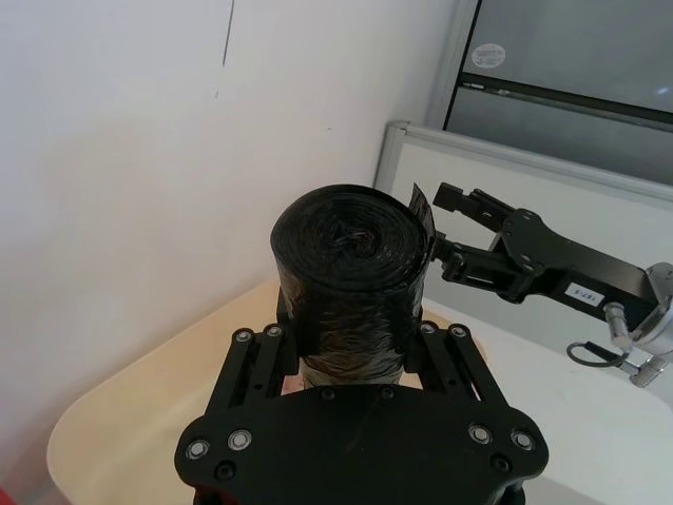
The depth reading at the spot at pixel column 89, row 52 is 22.4 cm.
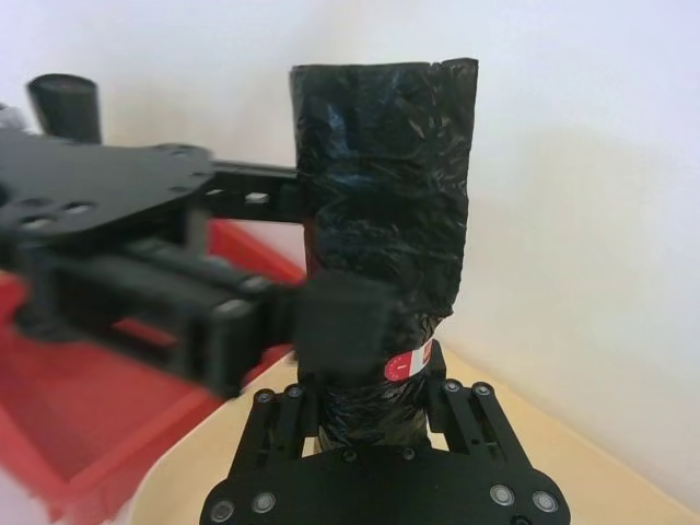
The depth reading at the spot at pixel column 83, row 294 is 7.5 cm.
